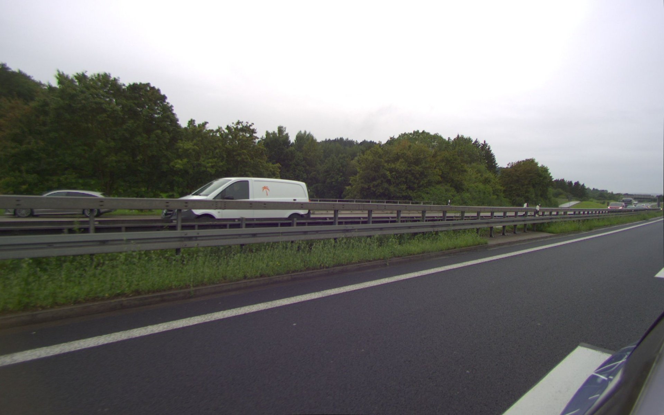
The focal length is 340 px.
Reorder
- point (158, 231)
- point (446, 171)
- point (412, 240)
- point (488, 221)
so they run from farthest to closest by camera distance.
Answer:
point (446, 171)
point (488, 221)
point (412, 240)
point (158, 231)

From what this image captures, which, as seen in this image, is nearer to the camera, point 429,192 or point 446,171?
point 429,192

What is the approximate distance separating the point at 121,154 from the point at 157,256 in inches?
858

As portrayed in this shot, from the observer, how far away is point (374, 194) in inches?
1745

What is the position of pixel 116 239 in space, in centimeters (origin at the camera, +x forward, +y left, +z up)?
(557, 344, -57)

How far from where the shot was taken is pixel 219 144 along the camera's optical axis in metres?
27.9

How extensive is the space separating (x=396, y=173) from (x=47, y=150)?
3378 cm

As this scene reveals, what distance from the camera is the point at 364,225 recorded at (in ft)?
30.1

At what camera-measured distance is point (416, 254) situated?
32.0 ft

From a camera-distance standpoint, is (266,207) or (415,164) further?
(415,164)

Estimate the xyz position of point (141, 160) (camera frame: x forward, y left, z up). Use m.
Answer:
(26.97, 14.58, 3.28)

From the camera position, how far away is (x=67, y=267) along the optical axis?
5.09m

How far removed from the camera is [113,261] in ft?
17.5

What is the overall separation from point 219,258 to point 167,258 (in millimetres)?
918

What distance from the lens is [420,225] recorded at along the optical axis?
1086 centimetres

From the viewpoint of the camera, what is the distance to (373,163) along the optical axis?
41.8 metres

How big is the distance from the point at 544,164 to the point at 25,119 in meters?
78.8

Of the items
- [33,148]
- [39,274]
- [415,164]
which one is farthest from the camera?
[415,164]

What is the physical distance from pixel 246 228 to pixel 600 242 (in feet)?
48.1

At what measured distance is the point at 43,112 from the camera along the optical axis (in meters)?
23.4

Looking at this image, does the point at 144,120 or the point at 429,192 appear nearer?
the point at 144,120

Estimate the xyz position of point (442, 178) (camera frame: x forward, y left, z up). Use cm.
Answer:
(4880, -1627, 348)

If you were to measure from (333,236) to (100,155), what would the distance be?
22.8 meters
